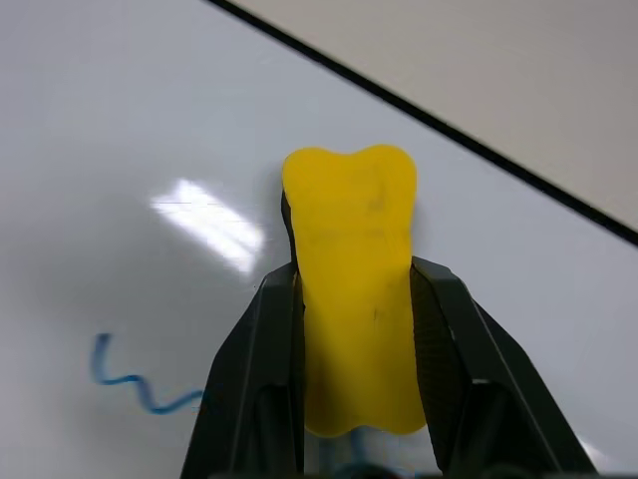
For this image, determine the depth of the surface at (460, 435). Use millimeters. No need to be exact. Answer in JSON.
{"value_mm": 67}
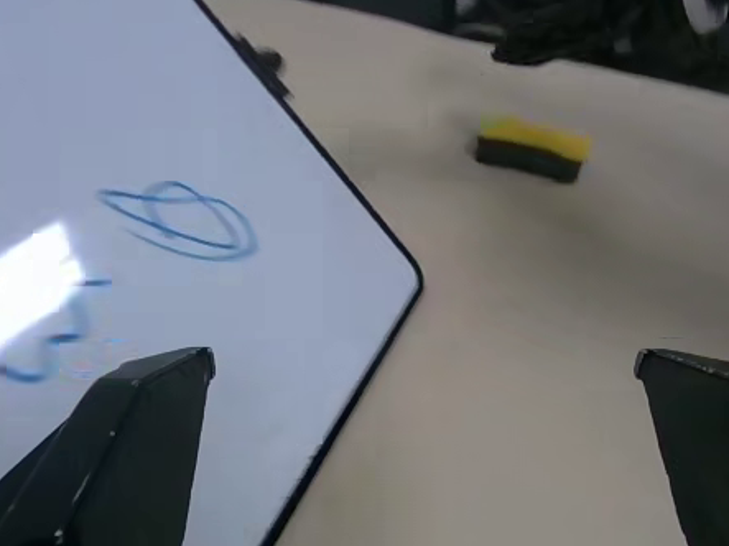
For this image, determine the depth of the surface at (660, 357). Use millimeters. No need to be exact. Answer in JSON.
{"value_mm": 98}
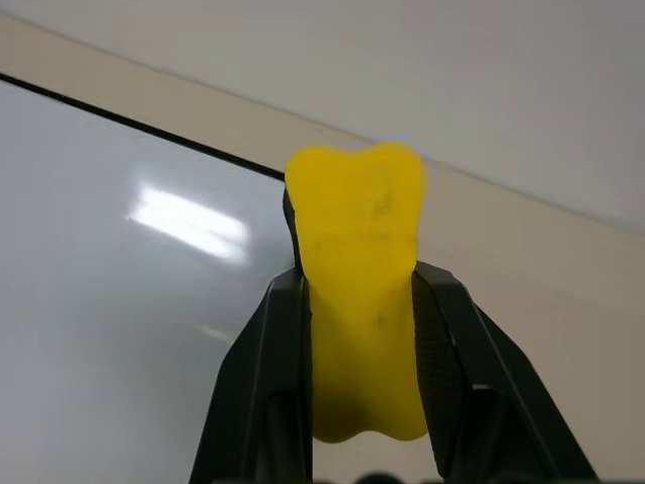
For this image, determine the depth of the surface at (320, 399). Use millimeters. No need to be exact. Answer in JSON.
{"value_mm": 89}
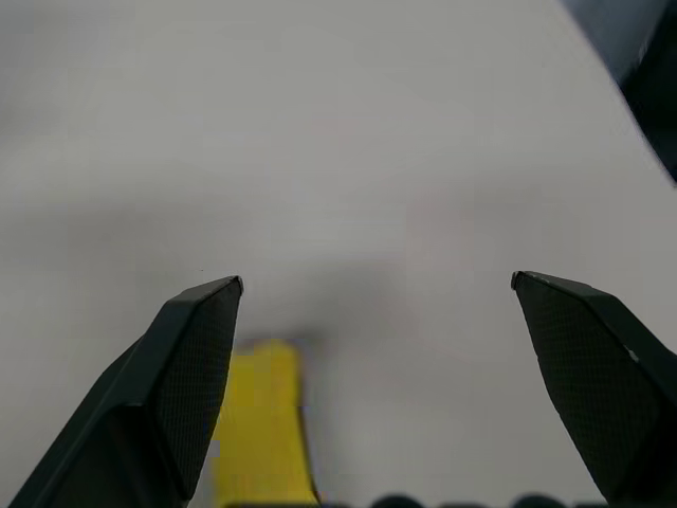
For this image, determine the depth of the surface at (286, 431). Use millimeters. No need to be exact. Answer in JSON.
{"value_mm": 138}
